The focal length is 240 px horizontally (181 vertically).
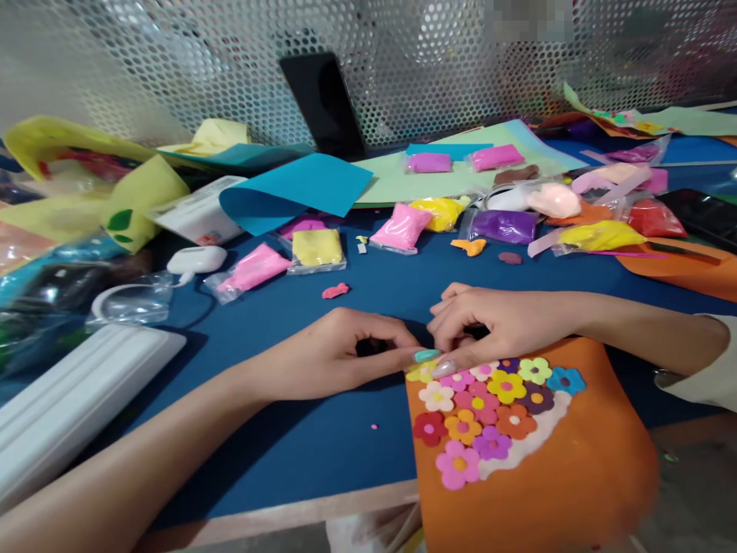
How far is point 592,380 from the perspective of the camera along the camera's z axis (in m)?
0.140

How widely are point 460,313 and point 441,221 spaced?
0.540 ft

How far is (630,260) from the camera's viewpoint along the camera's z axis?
192 mm

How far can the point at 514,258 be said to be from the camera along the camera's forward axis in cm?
22.5

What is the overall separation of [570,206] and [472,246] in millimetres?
118

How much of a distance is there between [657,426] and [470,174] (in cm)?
39.0

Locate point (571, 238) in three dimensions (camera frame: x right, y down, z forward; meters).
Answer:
(0.204, -0.051, 0.210)

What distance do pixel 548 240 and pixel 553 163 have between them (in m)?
0.174

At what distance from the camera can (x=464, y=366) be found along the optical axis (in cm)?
15.0

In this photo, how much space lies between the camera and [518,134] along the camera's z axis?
364 mm

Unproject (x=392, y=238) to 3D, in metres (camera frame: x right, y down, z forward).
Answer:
(0.027, -0.056, 0.269)

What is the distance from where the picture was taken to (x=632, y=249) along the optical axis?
7.90 inches

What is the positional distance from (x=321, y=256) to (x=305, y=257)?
1.7 centimetres

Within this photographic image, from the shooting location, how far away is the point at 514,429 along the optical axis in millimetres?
140

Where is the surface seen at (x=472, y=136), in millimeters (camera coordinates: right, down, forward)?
(181, -326, 399)

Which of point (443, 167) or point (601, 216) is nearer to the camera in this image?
point (601, 216)

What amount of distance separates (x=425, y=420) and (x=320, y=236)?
0.257m

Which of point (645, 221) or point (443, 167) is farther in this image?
point (443, 167)

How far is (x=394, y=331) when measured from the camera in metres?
0.167

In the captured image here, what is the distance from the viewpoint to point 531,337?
0.413ft
